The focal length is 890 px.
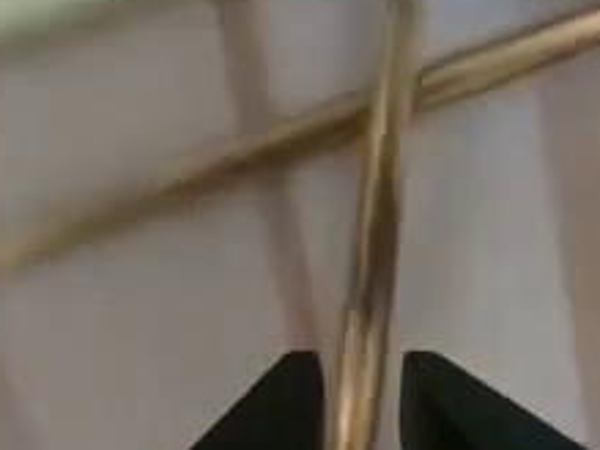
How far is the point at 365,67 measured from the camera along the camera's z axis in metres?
0.130

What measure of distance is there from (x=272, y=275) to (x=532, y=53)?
50 millimetres

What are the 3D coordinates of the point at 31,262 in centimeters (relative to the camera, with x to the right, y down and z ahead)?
(-4.1, 0.6, 13.6)

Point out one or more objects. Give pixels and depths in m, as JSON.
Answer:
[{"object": "thin shiny gold spoon", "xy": [371, 152], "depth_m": 0.129}]

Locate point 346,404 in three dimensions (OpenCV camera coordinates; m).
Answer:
(0.007, 0.027, 0.135)

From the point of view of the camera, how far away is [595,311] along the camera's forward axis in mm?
138

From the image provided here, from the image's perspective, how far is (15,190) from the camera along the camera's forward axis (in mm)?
133

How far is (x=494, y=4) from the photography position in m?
0.128

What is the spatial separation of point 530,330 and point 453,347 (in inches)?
0.48

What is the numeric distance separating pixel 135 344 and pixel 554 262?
0.215ft

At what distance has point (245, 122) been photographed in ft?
0.432

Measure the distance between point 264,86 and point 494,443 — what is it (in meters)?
0.069

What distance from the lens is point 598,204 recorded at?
134 mm

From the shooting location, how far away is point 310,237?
135mm

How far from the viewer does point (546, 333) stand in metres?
0.138
